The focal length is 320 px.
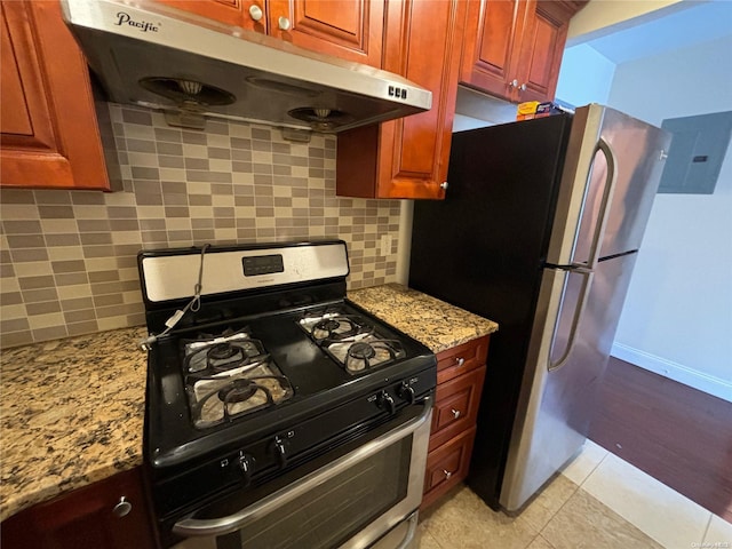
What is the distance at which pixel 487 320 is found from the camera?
4.34 ft

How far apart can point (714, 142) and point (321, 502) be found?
3.29 m

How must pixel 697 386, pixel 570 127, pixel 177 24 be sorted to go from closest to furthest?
pixel 177 24
pixel 570 127
pixel 697 386

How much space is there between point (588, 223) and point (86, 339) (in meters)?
1.70

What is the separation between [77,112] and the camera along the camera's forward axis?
2.25ft

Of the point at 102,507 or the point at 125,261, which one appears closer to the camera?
the point at 102,507

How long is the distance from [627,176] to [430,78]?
2.61 ft

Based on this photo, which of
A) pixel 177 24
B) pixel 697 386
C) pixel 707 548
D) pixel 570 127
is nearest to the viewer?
pixel 177 24

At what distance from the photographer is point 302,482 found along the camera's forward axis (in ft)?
2.42

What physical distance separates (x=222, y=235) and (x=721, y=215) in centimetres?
324

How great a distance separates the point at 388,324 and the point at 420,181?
1.90 ft

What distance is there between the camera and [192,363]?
2.99ft

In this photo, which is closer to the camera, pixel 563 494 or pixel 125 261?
pixel 125 261

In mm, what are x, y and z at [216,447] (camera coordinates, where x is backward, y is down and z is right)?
(-626, 342, -295)

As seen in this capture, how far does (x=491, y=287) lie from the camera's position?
1.32 metres

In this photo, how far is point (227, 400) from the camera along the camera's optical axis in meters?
0.75

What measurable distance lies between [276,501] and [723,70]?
3546 mm

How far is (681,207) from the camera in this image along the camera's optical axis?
2.42 m

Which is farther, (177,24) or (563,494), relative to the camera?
(563,494)

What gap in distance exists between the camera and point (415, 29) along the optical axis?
41.1 inches

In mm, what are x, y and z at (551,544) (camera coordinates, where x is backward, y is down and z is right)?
(-1340, 1143, 785)

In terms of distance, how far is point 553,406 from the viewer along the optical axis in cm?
135

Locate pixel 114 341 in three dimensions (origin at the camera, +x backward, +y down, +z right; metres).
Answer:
(-1.01, 0.21, -0.80)
